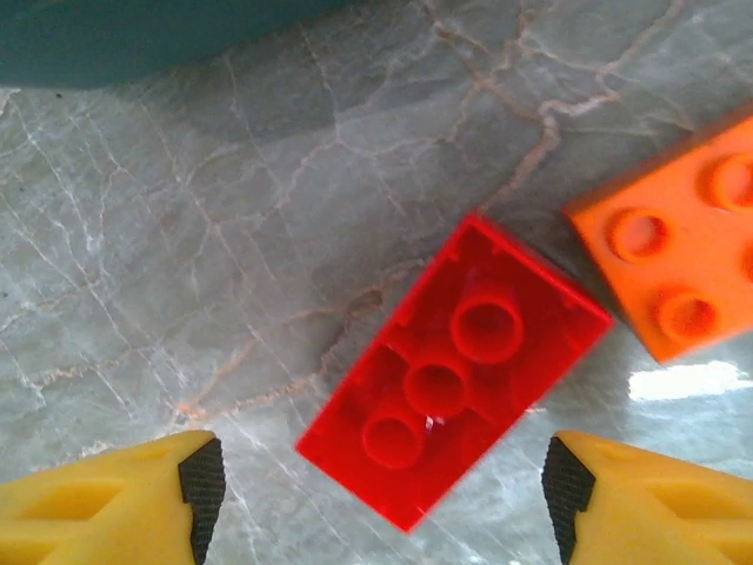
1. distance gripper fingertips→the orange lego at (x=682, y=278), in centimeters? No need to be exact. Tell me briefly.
About 6 centimetres straight-line.
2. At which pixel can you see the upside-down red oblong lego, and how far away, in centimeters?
(x=453, y=371), 9 centimetres
